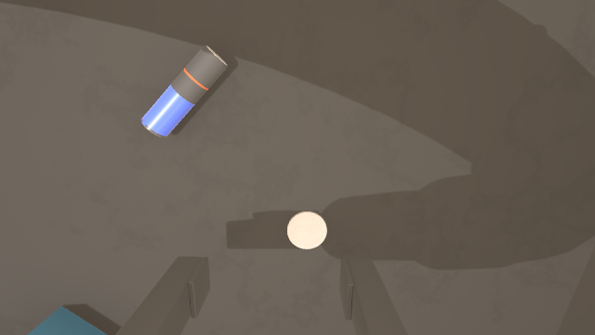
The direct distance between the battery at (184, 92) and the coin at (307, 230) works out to 0.099 m.
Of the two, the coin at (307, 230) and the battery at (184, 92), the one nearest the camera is the battery.
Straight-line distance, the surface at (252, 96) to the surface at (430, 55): 0.096 m.
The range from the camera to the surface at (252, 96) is 0.146 m.
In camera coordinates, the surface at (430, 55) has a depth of 0.142 m.
